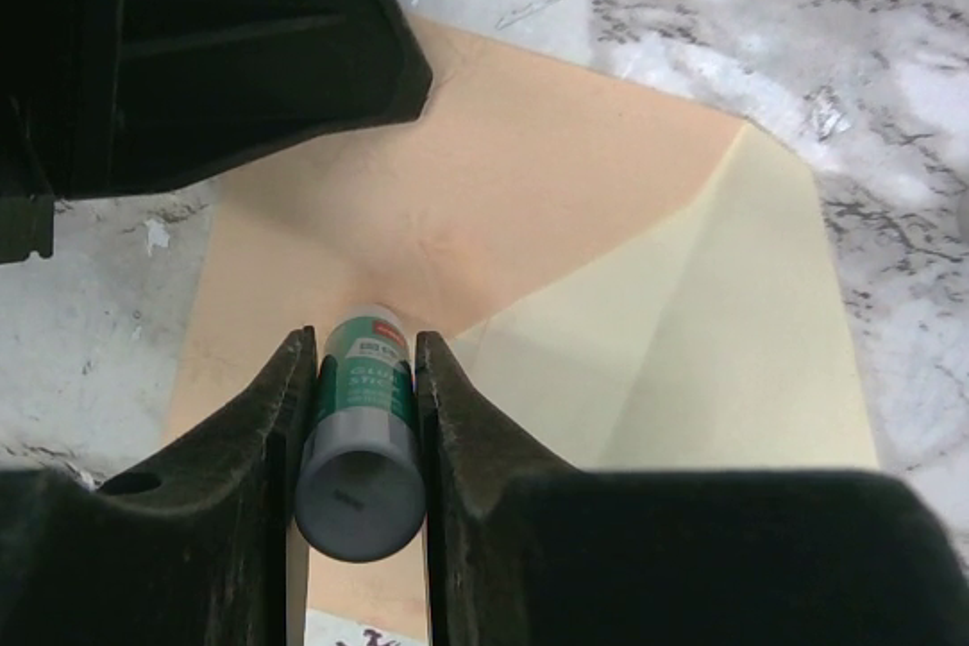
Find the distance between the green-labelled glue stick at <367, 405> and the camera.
About 0.11 m.
